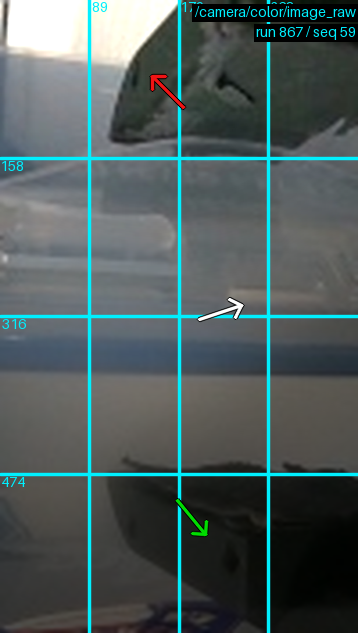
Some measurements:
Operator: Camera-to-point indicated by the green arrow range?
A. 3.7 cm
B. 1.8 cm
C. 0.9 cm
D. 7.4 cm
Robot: D
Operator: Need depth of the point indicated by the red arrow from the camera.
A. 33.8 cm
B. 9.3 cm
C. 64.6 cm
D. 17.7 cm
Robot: B
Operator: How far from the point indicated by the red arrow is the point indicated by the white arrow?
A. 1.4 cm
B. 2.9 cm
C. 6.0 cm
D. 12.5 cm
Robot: B
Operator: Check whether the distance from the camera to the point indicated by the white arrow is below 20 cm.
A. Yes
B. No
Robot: A
